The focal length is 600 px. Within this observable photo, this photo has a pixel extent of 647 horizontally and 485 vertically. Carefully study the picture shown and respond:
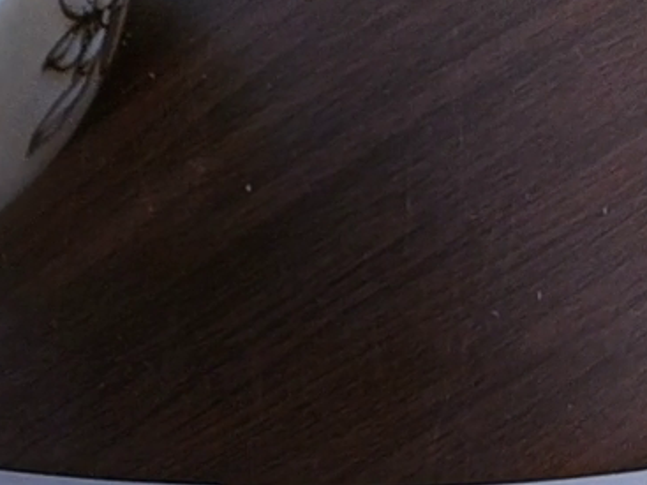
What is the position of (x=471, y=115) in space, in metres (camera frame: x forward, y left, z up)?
(0.119, -0.030, 0.026)

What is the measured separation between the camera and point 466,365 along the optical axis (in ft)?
0.357

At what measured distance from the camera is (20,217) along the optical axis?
0.123 m

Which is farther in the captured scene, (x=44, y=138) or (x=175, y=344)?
(x=175, y=344)

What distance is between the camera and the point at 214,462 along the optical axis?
109 mm

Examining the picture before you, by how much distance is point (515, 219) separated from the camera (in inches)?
4.48

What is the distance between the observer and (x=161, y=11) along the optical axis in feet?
0.428

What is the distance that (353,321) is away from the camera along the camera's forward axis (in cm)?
11.2

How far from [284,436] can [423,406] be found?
0.027 meters

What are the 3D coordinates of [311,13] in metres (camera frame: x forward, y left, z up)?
(0.127, 0.003, 0.051)

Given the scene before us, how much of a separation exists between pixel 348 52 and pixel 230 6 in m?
0.030

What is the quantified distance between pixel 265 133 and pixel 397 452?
0.224ft

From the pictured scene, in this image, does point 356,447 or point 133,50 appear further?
point 133,50

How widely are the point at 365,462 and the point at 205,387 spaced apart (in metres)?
0.034

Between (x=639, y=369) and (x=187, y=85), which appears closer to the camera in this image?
(x=639, y=369)

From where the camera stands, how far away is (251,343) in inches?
4.44

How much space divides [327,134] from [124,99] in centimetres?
4.7

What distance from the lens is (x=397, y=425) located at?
10.7 centimetres

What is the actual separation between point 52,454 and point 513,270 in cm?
10.2

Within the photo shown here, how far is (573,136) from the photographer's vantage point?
11.6cm

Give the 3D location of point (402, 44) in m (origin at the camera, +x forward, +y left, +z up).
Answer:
(0.124, -0.017, 0.043)
